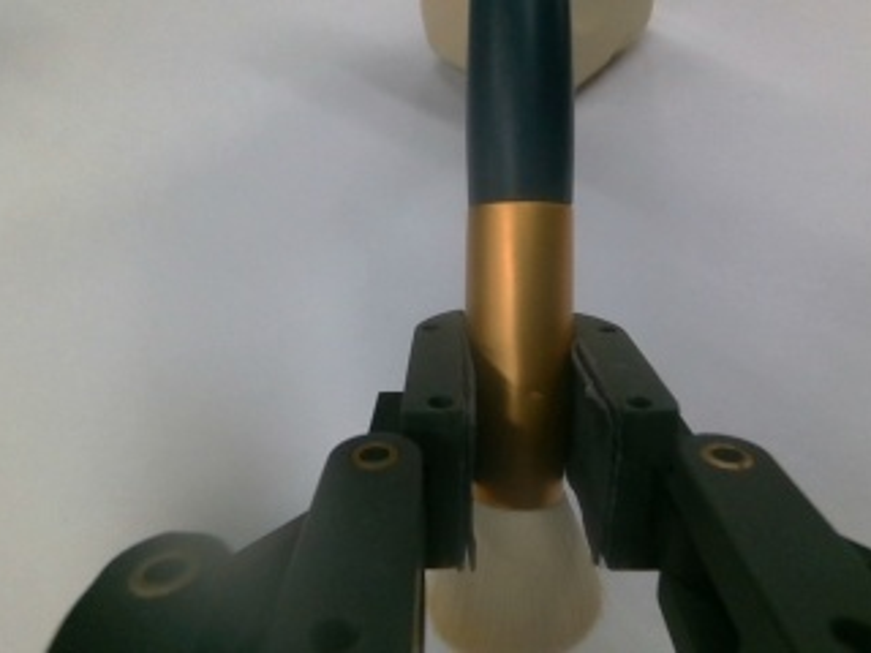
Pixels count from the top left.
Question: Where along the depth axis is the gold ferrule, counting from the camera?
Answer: 75 mm

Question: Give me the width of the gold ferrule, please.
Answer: 12 mm

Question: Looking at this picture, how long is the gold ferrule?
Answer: 41 mm

